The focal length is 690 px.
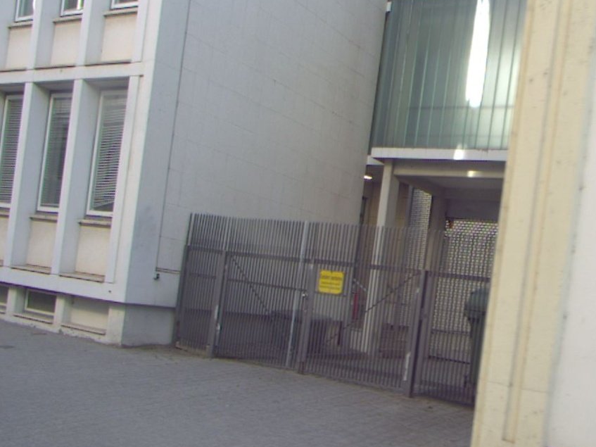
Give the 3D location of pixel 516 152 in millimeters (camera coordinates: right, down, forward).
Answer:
(1674, -531, 5225)

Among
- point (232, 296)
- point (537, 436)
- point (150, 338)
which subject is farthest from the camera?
point (232, 296)

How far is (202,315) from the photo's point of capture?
37.9 ft

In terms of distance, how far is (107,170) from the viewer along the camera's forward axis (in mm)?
11918

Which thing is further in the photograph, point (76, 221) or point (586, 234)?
point (76, 221)

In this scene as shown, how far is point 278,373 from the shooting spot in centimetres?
974

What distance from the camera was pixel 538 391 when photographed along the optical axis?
187 inches

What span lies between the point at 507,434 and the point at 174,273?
7.45 metres

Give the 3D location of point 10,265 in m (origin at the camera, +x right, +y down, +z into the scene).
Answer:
(-4.71, 0.74, 12.53)

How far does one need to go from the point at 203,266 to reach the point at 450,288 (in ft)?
15.2

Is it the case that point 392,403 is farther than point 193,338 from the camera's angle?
No

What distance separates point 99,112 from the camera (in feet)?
39.6

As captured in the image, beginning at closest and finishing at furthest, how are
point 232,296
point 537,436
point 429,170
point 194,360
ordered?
point 537,436 → point 194,360 → point 232,296 → point 429,170

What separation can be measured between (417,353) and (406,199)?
28.8ft

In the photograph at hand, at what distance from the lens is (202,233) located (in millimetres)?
11613

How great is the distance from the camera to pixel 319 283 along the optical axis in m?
9.60

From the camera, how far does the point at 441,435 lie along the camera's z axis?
268 inches

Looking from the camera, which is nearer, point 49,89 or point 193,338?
point 193,338

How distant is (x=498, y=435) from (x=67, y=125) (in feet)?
32.2

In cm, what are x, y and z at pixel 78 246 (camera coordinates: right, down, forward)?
(-346, 40, 1190)

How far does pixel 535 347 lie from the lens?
481 cm

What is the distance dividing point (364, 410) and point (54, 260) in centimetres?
625

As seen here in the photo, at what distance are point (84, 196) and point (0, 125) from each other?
111 inches
